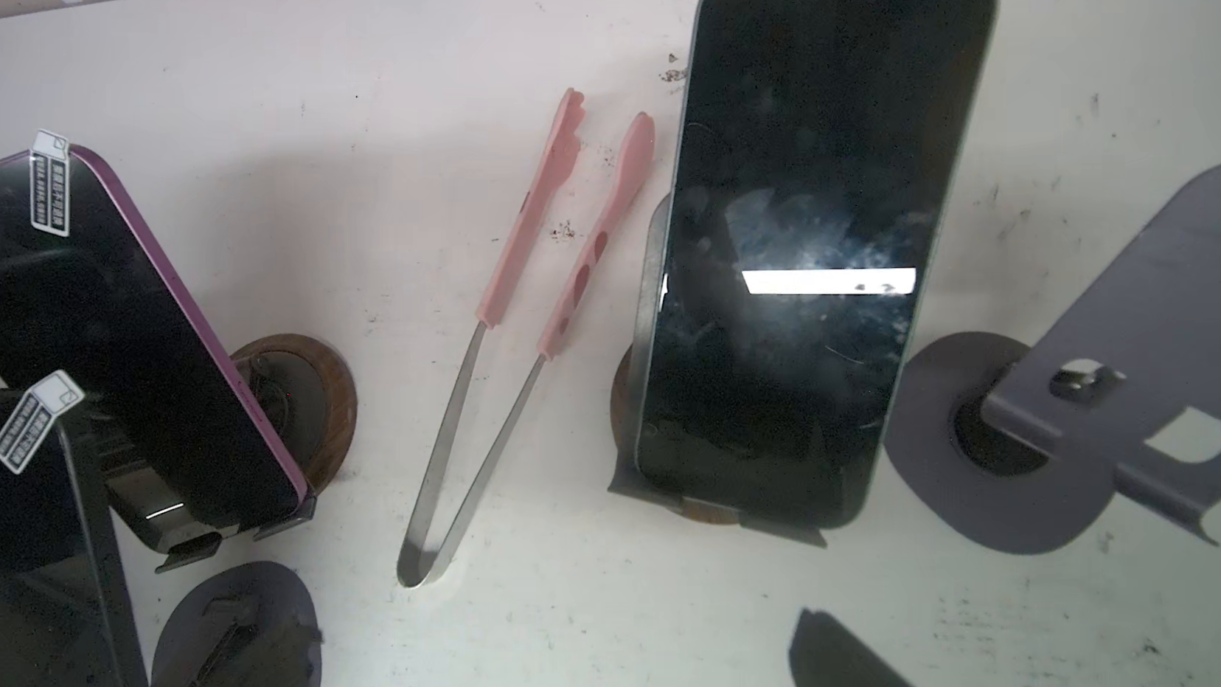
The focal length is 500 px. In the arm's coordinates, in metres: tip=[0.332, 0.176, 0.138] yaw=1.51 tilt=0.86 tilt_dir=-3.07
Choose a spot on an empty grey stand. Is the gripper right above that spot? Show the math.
Empty grey stand: pixel (1077, 410)
Spot straight below the gripper: (599, 599)
Offset right in the picture ≈ 0.153 m
Offset up in the picture ≈ 0.051 m
Picture right, in the arm's axes = (cos(yaw), sin(yaw)) = (cos(1.51), sin(1.51)) = (0.061, 0.998)
Picture up, in the arm's axes = (-sin(yaw), cos(yaw)) = (-0.998, 0.061)
Move = offset right × picture right + offset up × picture up = 0.153 × (0.061, 0.998) + 0.051 × (-0.998, 0.061) = (-0.042, 0.156) m
New position = tip + move = (0.332, 0.176) + (-0.042, 0.156) = (0.290, 0.332) m
Length of the move = √((-0.042)² + 0.156²) = 0.162 m
Lined up (within 0.02 m)? 0.162 ≥ 0.02, so no
